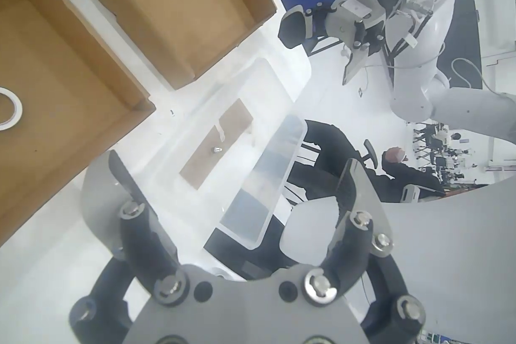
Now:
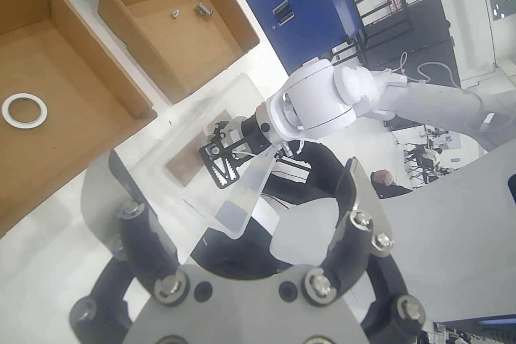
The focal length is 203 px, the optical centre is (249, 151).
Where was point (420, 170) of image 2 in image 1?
[428, 151]
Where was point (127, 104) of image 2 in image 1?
[120, 93]
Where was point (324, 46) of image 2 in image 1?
hidden
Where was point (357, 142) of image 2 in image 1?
[367, 120]
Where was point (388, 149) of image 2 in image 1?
[398, 127]
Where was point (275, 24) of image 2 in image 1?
out of view
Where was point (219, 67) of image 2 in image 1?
[229, 42]
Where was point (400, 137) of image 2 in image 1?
hidden
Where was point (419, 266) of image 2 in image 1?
[450, 289]
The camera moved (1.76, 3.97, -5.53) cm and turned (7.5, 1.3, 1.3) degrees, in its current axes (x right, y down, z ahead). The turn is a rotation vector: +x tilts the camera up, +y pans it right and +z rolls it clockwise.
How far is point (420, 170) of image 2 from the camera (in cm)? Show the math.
Match in image 1: (428, 151)
Lens distortion: too large to triangulate
Depth by eye ≈ 529.7 cm
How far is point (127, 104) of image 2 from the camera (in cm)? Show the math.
Match in image 1: (120, 93)
Lens distortion: small
With the camera's turn undone = (120, 93) rotated by (-7.5, -1.3, -1.3) degrees = (116, 123)
Shift in y = 123 - 104 = 19 px
Pixels from centre = 123 - 151 = -28 px
Depth = (focal length × move down - pixels from centre × move ahead) / shift = (203 × 3.97 - (-28) × (-5.53)) / 19 = (805.91 - 154.84) / 19 = 651.07 / 19 = 34.3 cm
